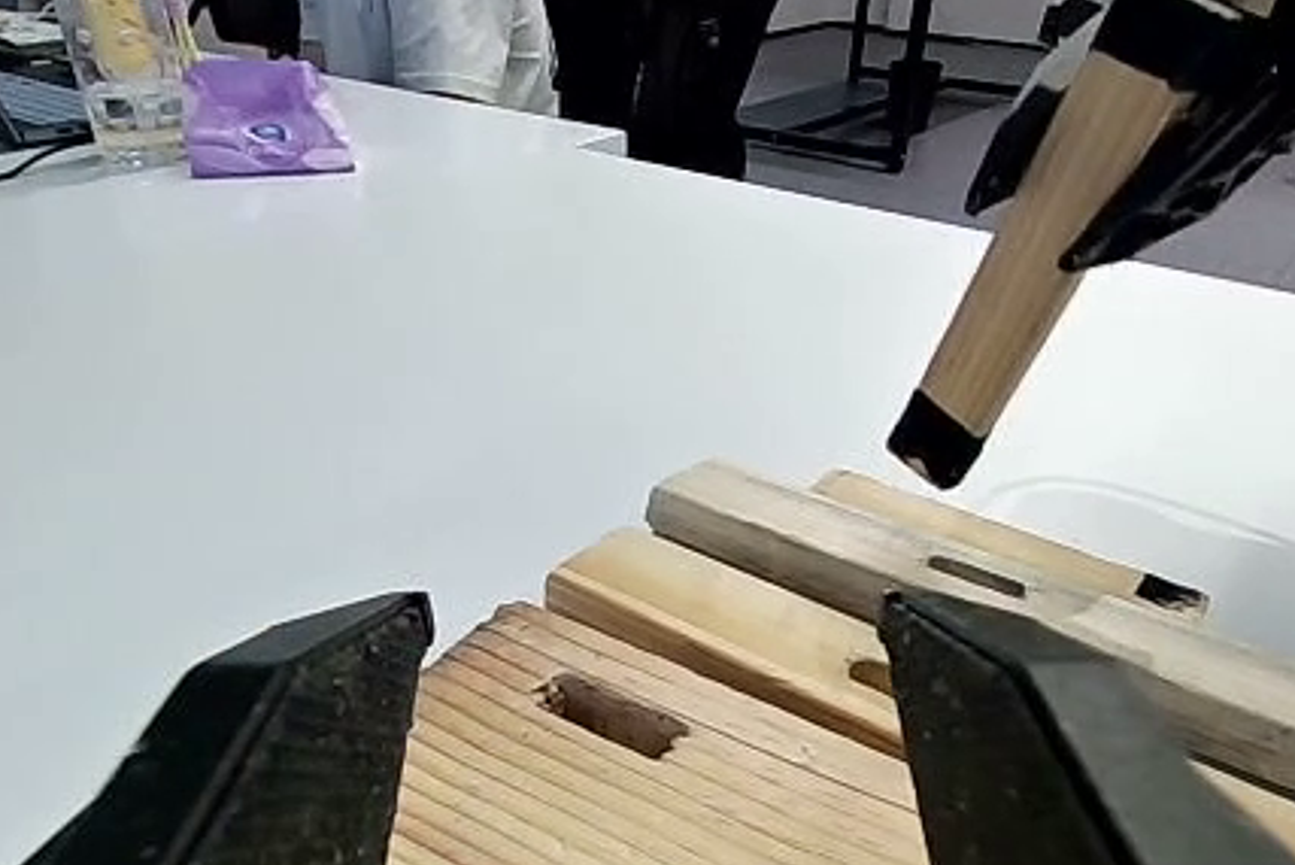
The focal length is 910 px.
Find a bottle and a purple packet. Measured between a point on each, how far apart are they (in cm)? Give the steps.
Bottle: pixel (125, 28), depth: about 66.7 cm
Purple packet: pixel (259, 116), depth: about 69.3 cm
Difference in the image plane: about 10.1 cm
Depth difference = 69.3 - 66.7 = 2.6 cm
Distance = sqrt(difference in the image plane^2 + depth difference^2) = sqrt(10.1^2 + 2.6^2) = 10.4 cm
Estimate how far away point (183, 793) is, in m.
0.060
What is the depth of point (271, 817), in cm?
6.5
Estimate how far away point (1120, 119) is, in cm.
23.1
